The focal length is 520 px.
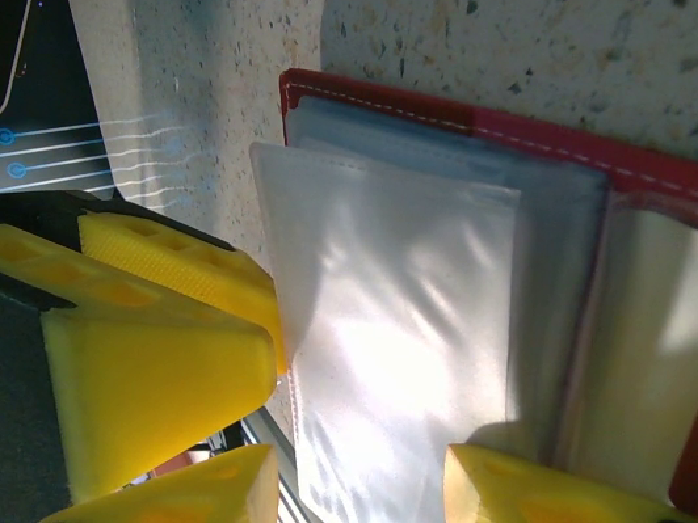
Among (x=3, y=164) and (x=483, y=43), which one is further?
(x=3, y=164)

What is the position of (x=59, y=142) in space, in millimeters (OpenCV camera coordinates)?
(-313, -129, 559)

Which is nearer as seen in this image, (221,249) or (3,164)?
(221,249)

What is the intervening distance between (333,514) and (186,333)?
78 mm

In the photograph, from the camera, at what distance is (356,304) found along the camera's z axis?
99mm

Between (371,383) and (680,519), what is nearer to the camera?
(680,519)

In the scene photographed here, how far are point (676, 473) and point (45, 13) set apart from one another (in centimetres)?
60.7

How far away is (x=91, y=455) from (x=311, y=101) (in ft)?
0.271

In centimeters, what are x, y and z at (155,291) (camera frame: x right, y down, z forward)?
(-3.7, 0.6, 9.7)

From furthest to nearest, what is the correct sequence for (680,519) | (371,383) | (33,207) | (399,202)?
(33,207)
(371,383)
(399,202)
(680,519)

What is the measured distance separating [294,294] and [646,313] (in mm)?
71

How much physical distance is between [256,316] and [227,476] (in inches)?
1.87

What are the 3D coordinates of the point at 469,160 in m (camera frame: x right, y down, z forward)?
(0.017, -0.014, 0.072)

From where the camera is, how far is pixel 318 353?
0.115 metres

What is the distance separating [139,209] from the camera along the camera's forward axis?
0.145m

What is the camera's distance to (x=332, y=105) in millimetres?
106

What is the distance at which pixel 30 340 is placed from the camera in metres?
0.080

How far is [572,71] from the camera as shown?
65mm

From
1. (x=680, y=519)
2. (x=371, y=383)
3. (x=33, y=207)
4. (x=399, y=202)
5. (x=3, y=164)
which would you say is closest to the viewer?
(x=680, y=519)

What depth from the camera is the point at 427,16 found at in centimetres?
8.5

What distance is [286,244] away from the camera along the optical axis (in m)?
0.108

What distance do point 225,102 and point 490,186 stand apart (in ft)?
0.441

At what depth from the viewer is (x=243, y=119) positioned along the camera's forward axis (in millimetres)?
169
